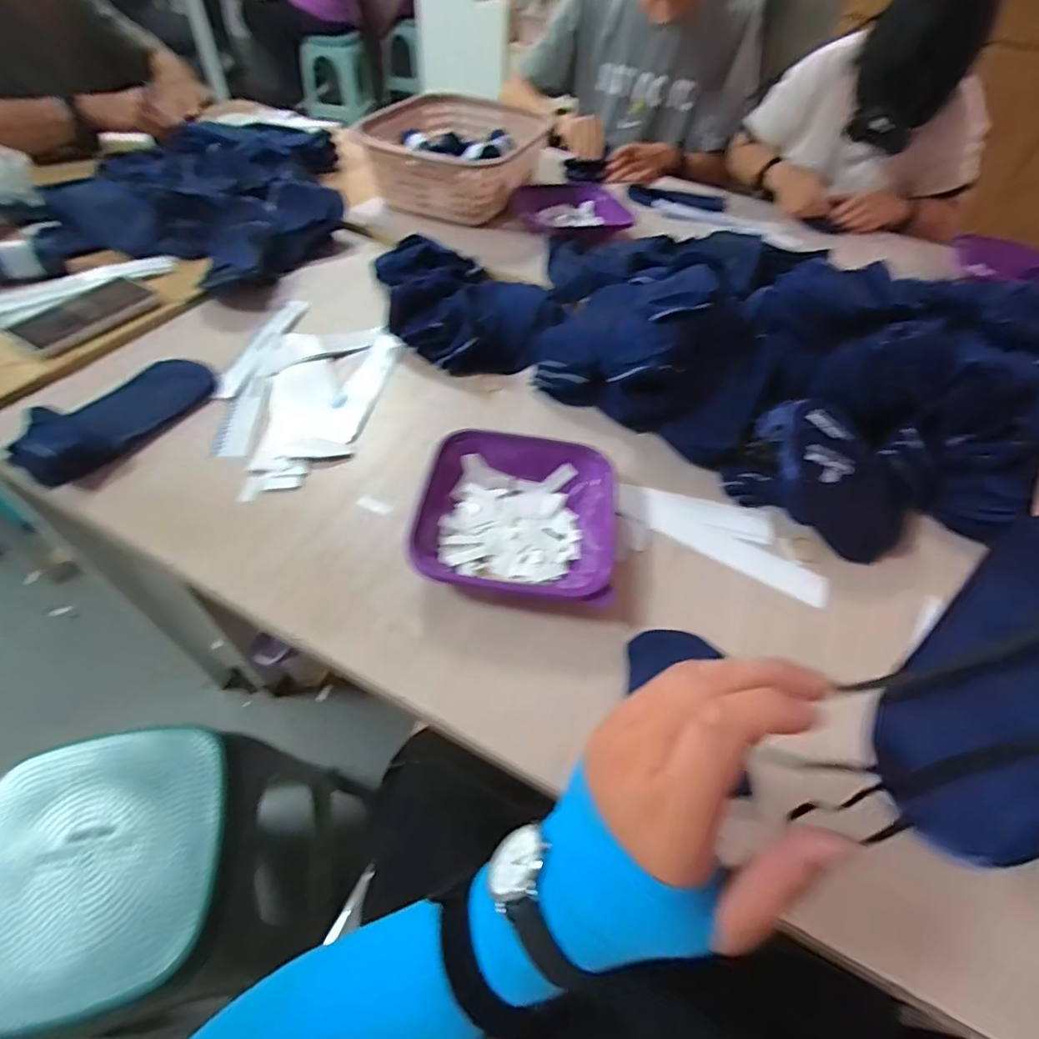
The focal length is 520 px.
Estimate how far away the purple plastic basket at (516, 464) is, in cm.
50.2
